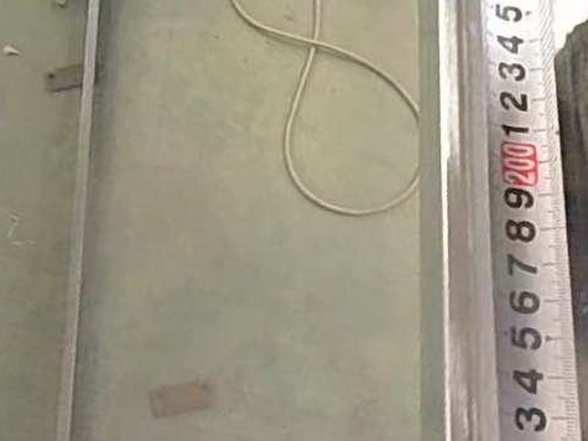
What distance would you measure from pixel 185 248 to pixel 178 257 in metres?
0.016

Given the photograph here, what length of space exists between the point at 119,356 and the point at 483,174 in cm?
94.9

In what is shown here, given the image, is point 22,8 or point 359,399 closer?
point 359,399

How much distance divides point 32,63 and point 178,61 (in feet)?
0.799

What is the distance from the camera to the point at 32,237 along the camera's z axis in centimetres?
112.9

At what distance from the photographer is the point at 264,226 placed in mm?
1143

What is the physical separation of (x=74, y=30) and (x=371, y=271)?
2.118 ft

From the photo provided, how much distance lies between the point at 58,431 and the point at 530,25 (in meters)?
0.968

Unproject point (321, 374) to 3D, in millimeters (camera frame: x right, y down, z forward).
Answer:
(41, 230, 1095)

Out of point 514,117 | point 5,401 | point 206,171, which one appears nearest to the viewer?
point 514,117

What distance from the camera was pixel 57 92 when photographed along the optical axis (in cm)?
120.8

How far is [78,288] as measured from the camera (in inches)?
43.50

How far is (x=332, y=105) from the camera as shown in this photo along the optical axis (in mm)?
1218

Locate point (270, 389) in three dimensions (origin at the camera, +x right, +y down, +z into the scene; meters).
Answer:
(-0.034, 0.247, 1.074)

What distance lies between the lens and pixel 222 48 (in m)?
1.253

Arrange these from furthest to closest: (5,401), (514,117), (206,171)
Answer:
1. (206,171)
2. (5,401)
3. (514,117)

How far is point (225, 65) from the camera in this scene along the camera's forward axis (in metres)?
1.244

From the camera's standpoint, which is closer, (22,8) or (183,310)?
(183,310)

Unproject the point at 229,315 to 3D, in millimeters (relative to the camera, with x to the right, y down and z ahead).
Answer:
(-97, 143, 1111)

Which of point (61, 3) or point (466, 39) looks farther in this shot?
point (61, 3)

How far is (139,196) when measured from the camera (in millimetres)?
1146

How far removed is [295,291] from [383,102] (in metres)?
0.350

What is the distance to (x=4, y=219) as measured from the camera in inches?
44.98
